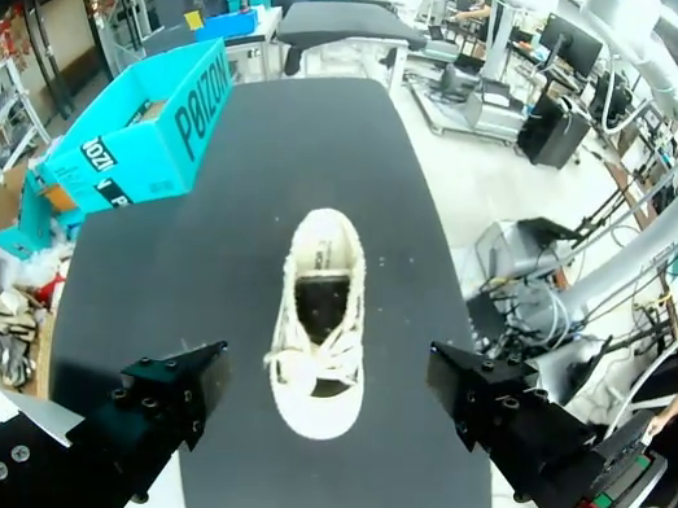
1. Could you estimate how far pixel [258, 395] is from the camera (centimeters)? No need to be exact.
27 centimeters.
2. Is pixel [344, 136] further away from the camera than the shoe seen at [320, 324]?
Yes.
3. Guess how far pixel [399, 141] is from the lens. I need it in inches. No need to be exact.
20 inches.
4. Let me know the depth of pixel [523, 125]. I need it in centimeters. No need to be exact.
164 centimeters.
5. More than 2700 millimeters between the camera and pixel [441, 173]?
No.
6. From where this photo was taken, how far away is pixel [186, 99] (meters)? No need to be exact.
0.35 meters.
